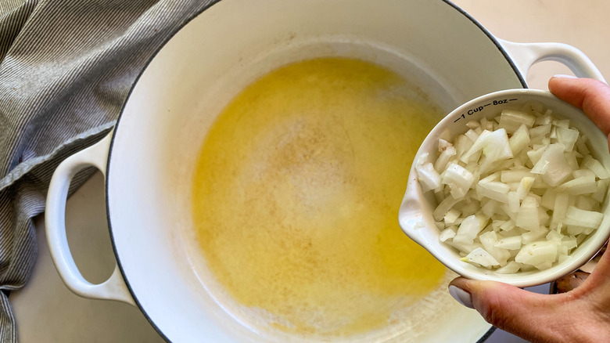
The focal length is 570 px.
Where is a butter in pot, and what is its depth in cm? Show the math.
Location: (315, 199)
Edges: (313, 333), (320, 58)
Size in pixels = √((320 - 313)² + (333 - 58)²) = 275 px
Actual size ≈ 19.9 cm
Depth = focal length × actual size / size in pixels = 570 × 19.9 / 275 = 41.2 cm
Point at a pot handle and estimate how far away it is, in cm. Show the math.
Location: (59, 226)
Edges: (68, 157), (87, 297)
Size in pixels = √((87 - 68)² + (297 - 157)²) = 141 px
Actual size ≈ 8.6 cm
Depth = focal length × actual size / size in pixels = 570 × 8.6 / 141 = 34.8 cm
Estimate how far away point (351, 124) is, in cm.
41.9
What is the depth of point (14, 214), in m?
0.397
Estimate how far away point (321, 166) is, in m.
0.414
